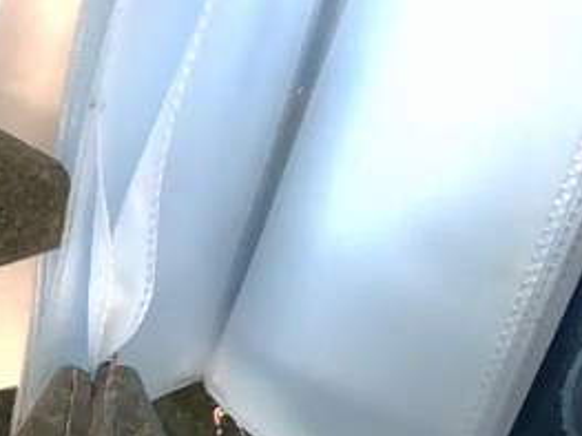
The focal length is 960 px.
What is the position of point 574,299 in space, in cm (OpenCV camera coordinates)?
(3.7, 1.1, 13.6)

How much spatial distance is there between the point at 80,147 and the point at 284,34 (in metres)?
0.04

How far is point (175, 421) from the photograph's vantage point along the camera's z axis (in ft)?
0.71

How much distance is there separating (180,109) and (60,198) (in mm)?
22

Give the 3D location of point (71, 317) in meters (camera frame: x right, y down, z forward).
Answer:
(-0.033, 0.015, 0.139)

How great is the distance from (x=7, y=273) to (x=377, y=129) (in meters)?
0.06

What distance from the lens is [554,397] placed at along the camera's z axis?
139 millimetres

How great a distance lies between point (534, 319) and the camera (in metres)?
0.14

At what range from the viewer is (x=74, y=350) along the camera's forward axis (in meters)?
0.14

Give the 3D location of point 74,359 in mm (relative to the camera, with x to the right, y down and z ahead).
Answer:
(-33, 21, 142)

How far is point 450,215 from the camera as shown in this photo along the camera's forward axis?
14.0cm

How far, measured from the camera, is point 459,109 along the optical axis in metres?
0.14

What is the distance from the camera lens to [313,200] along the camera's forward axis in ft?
0.50

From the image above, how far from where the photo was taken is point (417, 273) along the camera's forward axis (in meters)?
0.14

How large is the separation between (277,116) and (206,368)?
0.05m

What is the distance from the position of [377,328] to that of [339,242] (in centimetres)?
1.4

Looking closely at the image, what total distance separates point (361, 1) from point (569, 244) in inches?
1.84

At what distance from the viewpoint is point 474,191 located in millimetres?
137
